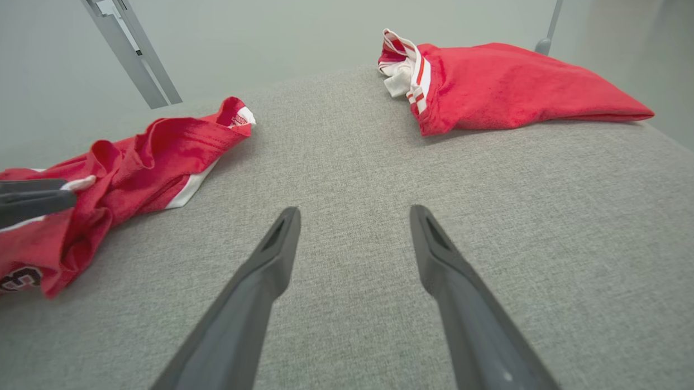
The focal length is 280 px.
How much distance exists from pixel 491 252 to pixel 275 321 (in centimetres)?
12.5

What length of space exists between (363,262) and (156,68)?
70.8cm

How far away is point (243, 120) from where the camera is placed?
25.7 cm

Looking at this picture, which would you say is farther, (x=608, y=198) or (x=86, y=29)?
(x=86, y=29)

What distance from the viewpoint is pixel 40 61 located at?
0.537 metres

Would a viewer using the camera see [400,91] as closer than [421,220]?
No

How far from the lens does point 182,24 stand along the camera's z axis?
1.836 ft

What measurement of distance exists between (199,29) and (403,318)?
0.691 meters

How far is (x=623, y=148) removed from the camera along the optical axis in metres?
0.207

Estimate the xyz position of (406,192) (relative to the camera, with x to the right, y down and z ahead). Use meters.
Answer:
(0.041, -0.002, 0.192)

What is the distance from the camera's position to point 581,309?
0.134 metres

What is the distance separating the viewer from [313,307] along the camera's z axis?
0.479 feet

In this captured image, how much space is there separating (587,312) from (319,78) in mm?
350

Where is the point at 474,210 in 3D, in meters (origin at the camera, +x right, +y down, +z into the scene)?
(0.081, 0.010, 0.177)

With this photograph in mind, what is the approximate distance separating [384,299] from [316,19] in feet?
2.104

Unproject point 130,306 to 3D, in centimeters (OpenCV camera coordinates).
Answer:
(-12.5, 6.5, 15.4)

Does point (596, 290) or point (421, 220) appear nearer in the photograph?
point (421, 220)

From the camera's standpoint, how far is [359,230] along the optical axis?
174mm

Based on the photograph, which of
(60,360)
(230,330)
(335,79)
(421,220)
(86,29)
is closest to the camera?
(230,330)

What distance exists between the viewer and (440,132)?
0.218m

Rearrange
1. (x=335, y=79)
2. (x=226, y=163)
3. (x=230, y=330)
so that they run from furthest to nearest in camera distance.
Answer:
(x=335, y=79) → (x=226, y=163) → (x=230, y=330)

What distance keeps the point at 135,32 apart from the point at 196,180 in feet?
1.900

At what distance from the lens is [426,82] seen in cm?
22.7
